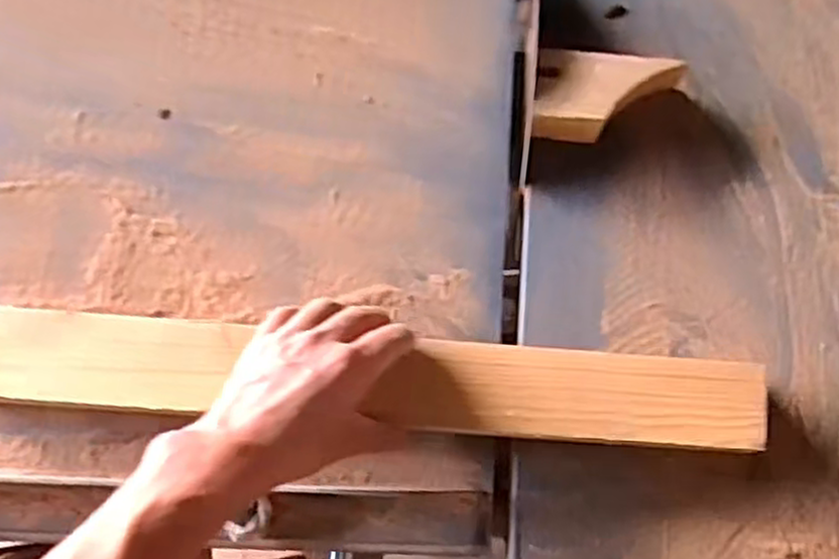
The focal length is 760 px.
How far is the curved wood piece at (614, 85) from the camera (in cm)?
57.0
